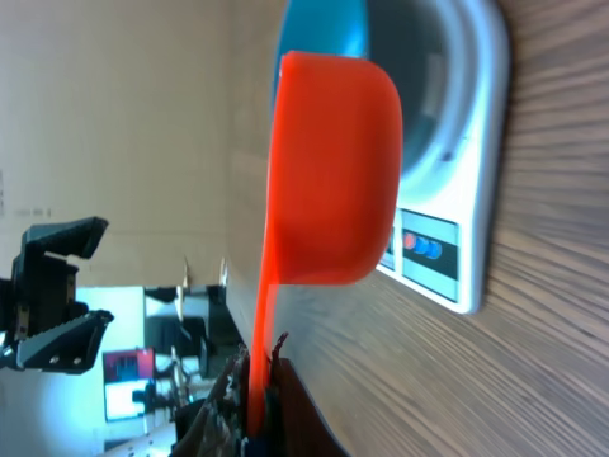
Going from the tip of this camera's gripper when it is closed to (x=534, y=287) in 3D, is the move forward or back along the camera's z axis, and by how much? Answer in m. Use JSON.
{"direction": "forward", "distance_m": 0.150}

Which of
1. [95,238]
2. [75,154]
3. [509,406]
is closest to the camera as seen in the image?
[509,406]

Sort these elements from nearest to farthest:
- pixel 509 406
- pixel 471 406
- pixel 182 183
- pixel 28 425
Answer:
pixel 509 406 < pixel 471 406 < pixel 182 183 < pixel 28 425

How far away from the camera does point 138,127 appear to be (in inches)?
37.92

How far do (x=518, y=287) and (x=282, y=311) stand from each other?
47.3cm

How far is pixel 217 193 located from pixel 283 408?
3.434ft

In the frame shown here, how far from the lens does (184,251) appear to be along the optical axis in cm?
108.9

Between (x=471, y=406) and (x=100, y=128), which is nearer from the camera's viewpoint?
(x=471, y=406)

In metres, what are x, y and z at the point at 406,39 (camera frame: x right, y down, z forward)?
(0.054, -0.101, 0.225)

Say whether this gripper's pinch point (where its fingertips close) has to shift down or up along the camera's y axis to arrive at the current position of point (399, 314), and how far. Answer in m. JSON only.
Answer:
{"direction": "down", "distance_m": 0.041}

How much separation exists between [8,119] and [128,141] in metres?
0.257

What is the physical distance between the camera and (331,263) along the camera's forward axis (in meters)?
0.094

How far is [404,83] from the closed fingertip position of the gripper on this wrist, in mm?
185

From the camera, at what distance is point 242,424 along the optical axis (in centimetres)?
6.4

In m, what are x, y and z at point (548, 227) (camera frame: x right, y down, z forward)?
(0.133, 0.000, 0.236)

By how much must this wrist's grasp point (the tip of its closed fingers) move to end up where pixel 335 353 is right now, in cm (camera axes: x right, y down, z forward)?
(4.4, 11.3, 39.6)

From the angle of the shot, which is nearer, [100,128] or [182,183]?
[100,128]

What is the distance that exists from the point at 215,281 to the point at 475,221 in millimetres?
964

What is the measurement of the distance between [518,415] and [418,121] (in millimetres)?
185

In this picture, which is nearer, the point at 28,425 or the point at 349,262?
the point at 349,262

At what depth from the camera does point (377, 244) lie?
0.097m

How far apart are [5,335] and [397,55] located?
40.0 cm

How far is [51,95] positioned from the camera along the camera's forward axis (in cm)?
87.2

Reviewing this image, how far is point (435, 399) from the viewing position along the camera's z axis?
1.065 feet

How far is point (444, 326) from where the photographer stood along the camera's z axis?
0.315 m

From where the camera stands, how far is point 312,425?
0.064m

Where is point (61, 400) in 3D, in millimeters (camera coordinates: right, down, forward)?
(-2001, 1419, 3220)
